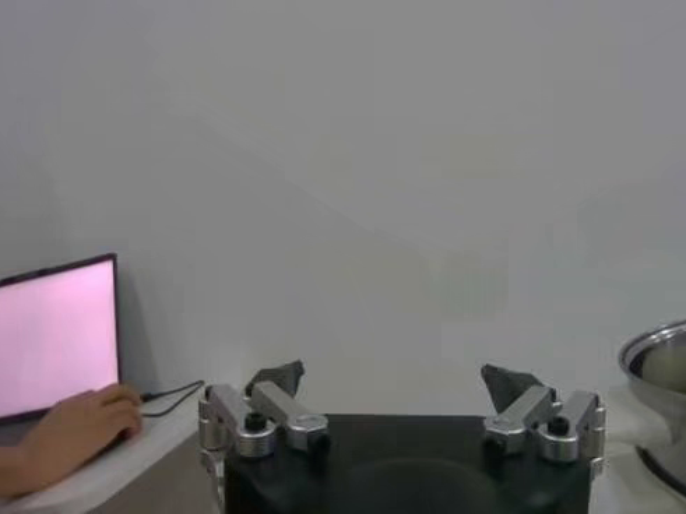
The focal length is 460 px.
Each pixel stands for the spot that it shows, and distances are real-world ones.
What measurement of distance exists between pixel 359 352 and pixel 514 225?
0.29 metres

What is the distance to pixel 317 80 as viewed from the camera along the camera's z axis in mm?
682

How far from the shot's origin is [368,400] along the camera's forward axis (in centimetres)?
69.9

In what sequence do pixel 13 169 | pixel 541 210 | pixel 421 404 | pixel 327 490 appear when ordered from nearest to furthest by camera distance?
1. pixel 327 490
2. pixel 541 210
3. pixel 421 404
4. pixel 13 169

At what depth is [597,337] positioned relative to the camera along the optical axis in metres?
0.61

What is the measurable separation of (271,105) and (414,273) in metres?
0.33

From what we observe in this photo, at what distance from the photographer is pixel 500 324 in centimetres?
64.2

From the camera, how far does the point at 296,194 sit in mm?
702

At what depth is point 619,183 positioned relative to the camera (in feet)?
1.93

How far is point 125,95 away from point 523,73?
615 mm

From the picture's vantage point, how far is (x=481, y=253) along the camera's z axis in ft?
2.10

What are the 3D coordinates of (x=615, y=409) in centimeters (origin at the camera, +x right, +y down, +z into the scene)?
(20.9, 11.7, 33.5)

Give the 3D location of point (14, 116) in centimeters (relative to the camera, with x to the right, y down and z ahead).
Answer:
(-55.5, -23.8, 81.6)

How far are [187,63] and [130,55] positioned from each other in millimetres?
102

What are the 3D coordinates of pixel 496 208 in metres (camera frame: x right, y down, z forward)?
(0.216, -0.067, 0.631)

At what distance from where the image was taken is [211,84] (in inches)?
28.53

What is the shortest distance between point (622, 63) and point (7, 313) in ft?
3.27

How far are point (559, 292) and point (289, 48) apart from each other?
528 mm

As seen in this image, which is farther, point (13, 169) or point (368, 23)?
point (13, 169)

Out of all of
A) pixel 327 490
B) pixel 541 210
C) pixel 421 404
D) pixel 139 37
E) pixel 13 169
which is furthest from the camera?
pixel 13 169

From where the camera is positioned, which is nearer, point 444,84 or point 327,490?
point 327,490

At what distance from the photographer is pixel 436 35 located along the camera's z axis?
63.4 centimetres
